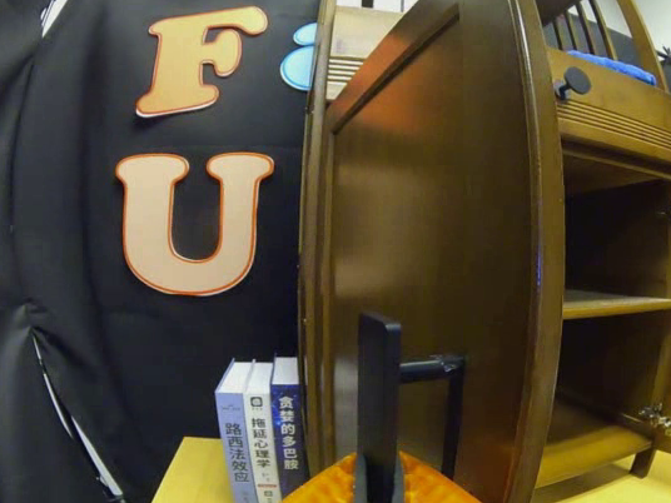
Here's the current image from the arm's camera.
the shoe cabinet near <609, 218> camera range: 624 mm
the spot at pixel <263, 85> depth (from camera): 782 mm
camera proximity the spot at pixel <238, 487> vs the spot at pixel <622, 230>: the spot at pixel <238, 487>
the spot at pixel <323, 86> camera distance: 379 mm
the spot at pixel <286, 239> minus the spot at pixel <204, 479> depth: 210 mm
